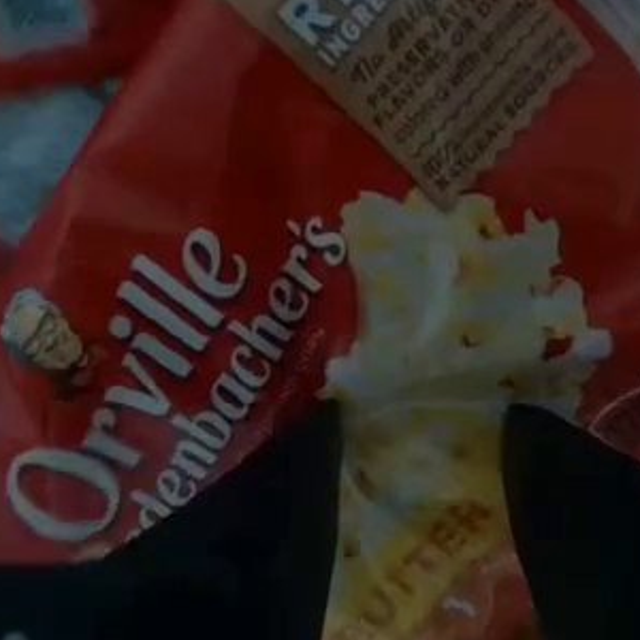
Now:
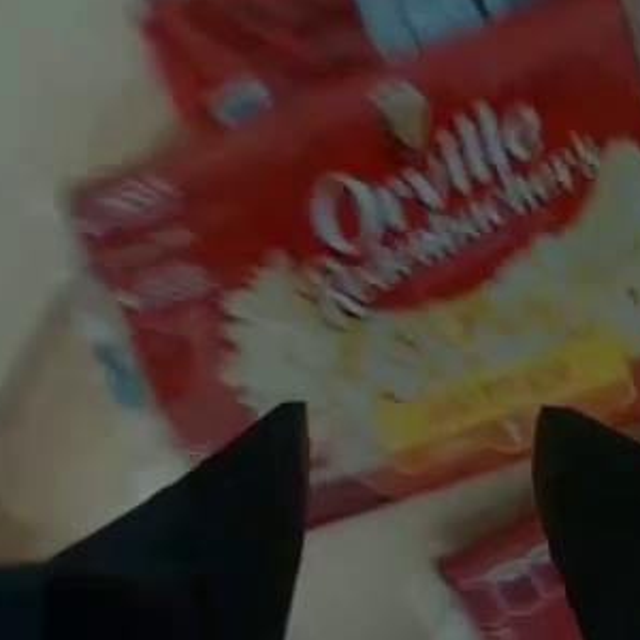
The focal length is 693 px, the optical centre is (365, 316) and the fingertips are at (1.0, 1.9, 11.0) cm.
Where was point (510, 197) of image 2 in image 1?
[252, 343]
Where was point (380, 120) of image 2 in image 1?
[23, 357]
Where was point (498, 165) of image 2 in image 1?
[206, 318]
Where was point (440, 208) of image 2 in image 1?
[171, 408]
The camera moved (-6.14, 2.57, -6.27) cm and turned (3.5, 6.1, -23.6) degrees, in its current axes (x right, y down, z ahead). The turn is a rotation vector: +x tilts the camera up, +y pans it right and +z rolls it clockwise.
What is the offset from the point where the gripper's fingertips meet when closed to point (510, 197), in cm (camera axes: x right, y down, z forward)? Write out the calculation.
In image 1: (252, 343)
Lens distortion: small
Without the rotation = (252, 343) rotated by (-3.5, -6.1, 23.6) degrees = (166, 321)
Parallax in x = 166 - 510 = -344 px
Pixels from centre = 166 - 365 = -199 px
Depth = (focal length * move right - pixels from centre * move ahead) / parallax = (693 * (-6.14) - (-199) * (-6.27)) / (-344) = (-4255.02 - 1247.73) / (-344) = -5502.75 / (-344) = 16.0 cm
Right of the camera = (x - centre x) * depth / focal length = (510 - 365) * 16.0 / 693 = 3.3 cm
Down from the camera = (y - centre y) * depth / focal length = (197 - 316) * 16.0 / 693 = -2.7 cm
From the fingertips = (right, down, depth) - fingertips = (3.3, -2.7, 16.0) - (1.0, 1.9, 11.0) = (2.3, -4.6, 5.0) cm
If I closed now, would that point be between the fingertips? no
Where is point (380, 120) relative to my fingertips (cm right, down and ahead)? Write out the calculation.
In image 1: (23, 357)
Lens distortion: small
Without the rotation = (23, 357) rotated by (-3.5, -6.1, 23.6) degrees = (-68, 237)
Parallax in x = -68 - 380 = -448 px
Pixels from centre = -68 - 365 = -433 px
Depth = (focal length * move right - pixels from centre * move ahead) / parallax = (693 * (-6.14) - (-433) * (-6.27)) / (-448) = (-4255.02 - 2714.91) / (-448) = -6969.93 / (-448) = 15.6 cm
Right of the camera = (x - centre x) * depth / focal length = (380 - 365) * 15.6 / 693 = 0.3 cm
Down from the camera = (y - centre y) * depth / focal length = (120 - 316) * 15.6 / 693 = -4.4 cm
From the fingertips = (right, down, depth) - fingertips = (0.3, -4.4, 15.6) - (1.0, 1.9, 11.0) = (-0.7, -6.3, 4.6) cm
If I closed now, would that point be between the fingertips? no
